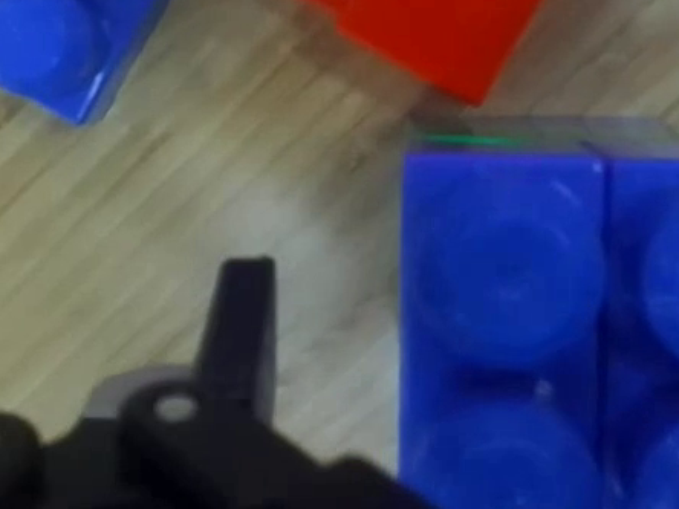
Q: am i right that point (572,327) is further from camera than point (25,216)
Reply YES or NO.
A: NO
Q: Find the depth of point (581,373). (in inches) Number only.
A: 6.6
Q: What distance separates point (220,252) from the camera (inches)? Number only.
A: 11.7
